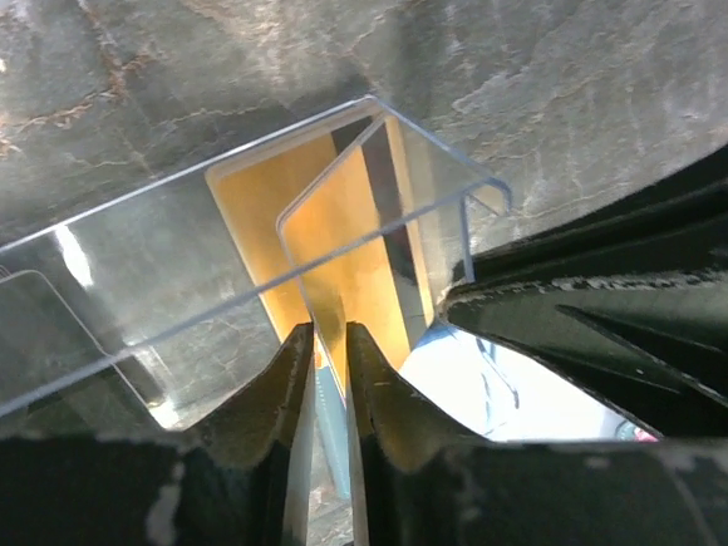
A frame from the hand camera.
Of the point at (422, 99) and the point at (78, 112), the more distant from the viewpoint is the point at (422, 99).
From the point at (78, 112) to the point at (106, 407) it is 0.103 m.
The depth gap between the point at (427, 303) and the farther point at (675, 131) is 0.051 m.
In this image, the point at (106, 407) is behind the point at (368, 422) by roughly 0.101 m.
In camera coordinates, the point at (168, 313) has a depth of 0.176 m.
